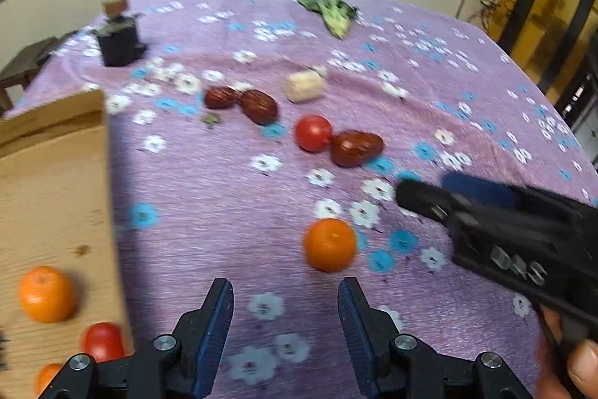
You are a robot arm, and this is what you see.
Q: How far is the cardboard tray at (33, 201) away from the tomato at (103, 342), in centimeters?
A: 14.9 cm
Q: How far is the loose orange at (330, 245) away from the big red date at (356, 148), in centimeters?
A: 8.9 cm
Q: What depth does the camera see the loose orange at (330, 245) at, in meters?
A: 0.173 m
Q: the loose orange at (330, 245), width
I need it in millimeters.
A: 33 mm
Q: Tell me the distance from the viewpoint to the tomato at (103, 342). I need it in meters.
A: 0.121 m
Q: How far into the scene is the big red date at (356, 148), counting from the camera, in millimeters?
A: 223 mm
